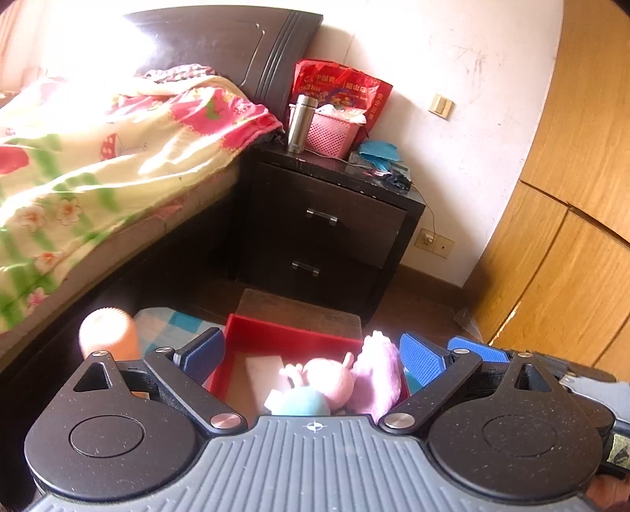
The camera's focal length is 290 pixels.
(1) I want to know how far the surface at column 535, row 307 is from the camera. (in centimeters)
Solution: ~69 cm
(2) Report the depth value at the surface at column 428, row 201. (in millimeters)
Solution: ~1123 mm
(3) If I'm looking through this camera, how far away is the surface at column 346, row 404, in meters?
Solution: ~0.38 m
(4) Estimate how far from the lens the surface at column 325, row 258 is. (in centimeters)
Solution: ~89 cm
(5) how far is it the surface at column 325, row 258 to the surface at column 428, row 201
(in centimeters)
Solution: ~55 cm
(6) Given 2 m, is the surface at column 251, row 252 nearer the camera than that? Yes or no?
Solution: yes
